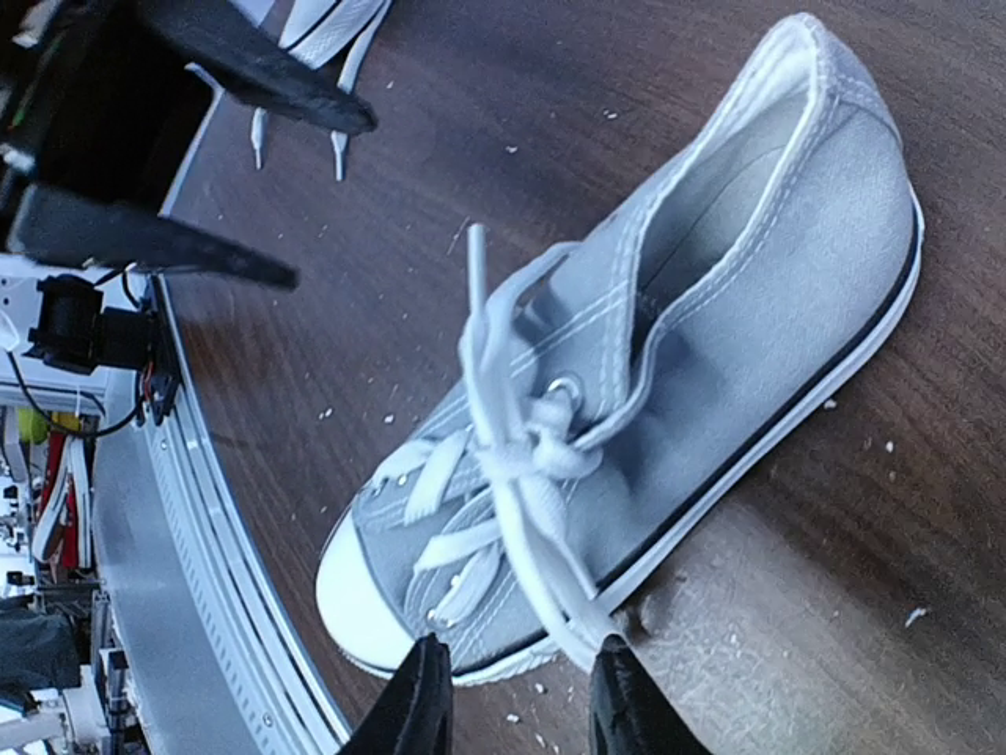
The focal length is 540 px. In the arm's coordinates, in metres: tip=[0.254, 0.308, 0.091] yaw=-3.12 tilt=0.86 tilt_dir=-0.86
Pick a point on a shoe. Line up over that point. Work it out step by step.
Shoe: at (637, 365)
Going straight down, the gripper lands at: (671, 587)
Error right in the picture ≈ 0.014 m (as if seen from straight overhead; perspective puts the point's pixel left of the landing spot)
Error up in the picture ≈ 0.060 m
Picture right, in the arm's axes = (cos(yaw), sin(yaw)) = (cos(-3.12), sin(-3.12)) = (-1.000, -0.022)
Picture up, in the arm's axes = (-sin(yaw), cos(yaw)) = (0.022, -1.000)
Move = error right × picture right + error up × picture up = 0.014 × (-1.000, -0.022) + 0.060 × (0.022, -1.000) = (-0.013, -0.060) m
New position = tip + move = (0.254, 0.308) + (-0.013, -0.060) = (0.241, 0.248) m
Length of the move = √((-0.013)² + (-0.060)²) = 0.061 m
Lined up to begin with (within 0.02 m)? 0.061 ≥ 0.02, so no
